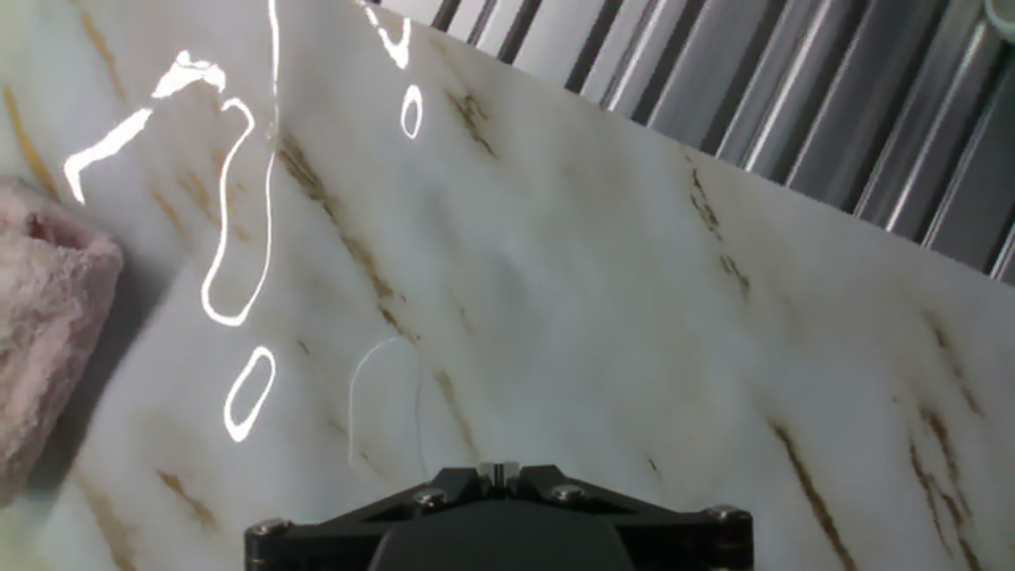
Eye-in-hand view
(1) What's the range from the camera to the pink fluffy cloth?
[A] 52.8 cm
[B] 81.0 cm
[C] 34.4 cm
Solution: C
